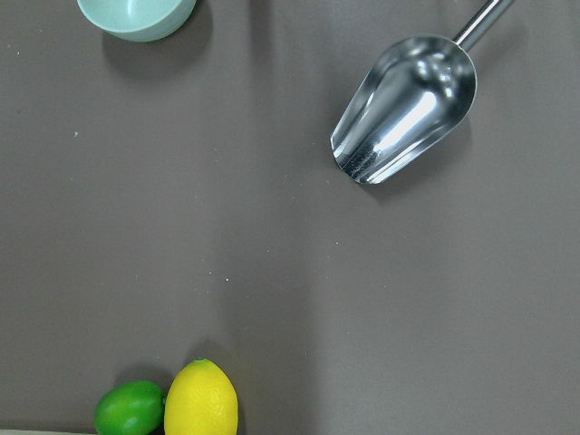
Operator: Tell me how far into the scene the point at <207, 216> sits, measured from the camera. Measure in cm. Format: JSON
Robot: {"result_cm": 44.7}
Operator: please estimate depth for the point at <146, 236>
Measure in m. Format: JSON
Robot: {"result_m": 0.455}
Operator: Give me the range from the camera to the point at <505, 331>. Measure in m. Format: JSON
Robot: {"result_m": 0.387}
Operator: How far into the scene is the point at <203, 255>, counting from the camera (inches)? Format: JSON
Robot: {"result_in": 17.4}
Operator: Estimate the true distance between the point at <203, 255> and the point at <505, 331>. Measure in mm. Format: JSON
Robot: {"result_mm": 303}
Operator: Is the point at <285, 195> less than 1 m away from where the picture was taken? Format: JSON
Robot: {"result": true}
